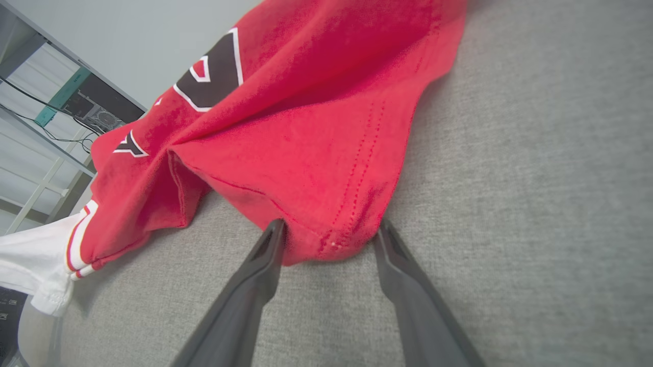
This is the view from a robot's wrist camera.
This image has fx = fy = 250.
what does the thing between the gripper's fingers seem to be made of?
it seems to be made of soft, stretchy knit fabric.

Depth reading at the garment at (x=306, y=127) (cm)?
13.1 centimeters

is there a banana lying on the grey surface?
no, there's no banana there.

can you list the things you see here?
there's a red garment with dark lettering and a white part, two dark gripper fingers, a grey surface, and some dark equipment with cables in the background.

